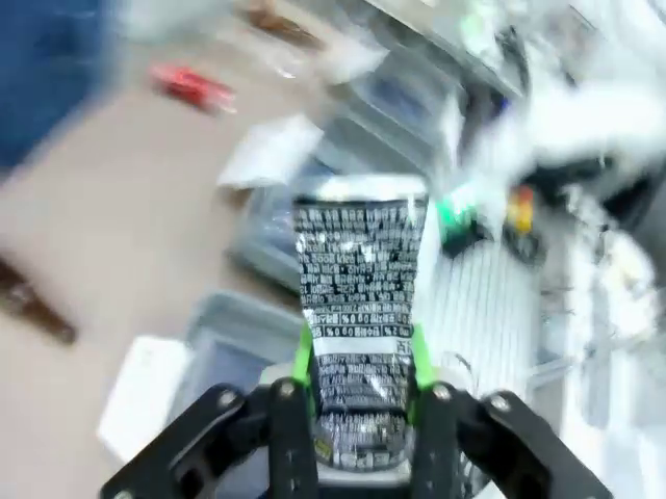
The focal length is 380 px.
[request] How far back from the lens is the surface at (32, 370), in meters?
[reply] 0.33 m
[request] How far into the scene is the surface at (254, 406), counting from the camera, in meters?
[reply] 0.11 m
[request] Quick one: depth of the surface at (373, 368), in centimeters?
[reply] 13 cm
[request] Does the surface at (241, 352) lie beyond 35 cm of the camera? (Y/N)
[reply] Y
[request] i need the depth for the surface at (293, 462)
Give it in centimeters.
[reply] 8 cm
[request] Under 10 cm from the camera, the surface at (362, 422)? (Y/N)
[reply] N
